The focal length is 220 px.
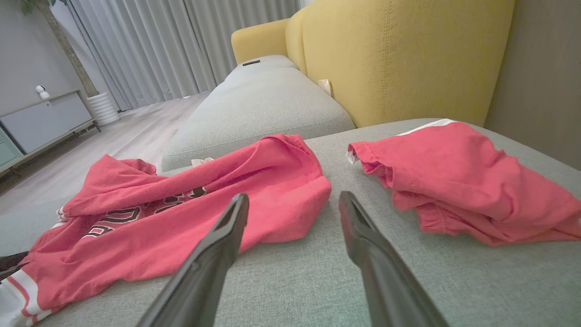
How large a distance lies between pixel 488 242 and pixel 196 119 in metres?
0.782

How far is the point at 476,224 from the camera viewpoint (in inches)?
6.49

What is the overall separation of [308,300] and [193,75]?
3872 millimetres

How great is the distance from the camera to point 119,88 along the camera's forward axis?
3.279 meters

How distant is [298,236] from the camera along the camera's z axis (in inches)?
7.96

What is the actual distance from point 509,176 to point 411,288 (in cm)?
19.7

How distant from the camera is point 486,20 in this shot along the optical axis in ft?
1.401

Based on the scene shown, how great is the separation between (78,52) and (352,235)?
13.738ft

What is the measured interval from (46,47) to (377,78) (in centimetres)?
370.2

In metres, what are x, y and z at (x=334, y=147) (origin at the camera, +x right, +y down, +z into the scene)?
(0.072, -0.056, 0.366)

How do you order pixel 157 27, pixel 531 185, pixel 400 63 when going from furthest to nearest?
pixel 157 27 → pixel 400 63 → pixel 531 185

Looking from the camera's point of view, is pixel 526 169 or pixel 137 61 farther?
pixel 137 61

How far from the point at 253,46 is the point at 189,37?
124.3 cm

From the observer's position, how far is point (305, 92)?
2.563ft

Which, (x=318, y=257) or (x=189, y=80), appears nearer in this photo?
(x=318, y=257)

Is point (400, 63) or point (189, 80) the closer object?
point (400, 63)

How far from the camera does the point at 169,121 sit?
2.285 metres

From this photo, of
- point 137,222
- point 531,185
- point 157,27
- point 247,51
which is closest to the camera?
point 531,185

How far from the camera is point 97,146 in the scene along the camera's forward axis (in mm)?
2071

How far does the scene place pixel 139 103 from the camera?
3431 millimetres

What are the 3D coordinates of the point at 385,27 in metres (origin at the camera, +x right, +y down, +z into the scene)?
(0.192, -0.313, 0.445)

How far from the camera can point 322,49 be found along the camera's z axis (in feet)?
2.988

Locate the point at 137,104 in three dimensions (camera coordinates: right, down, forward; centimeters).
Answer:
(-238.8, -120.5, 343.5)
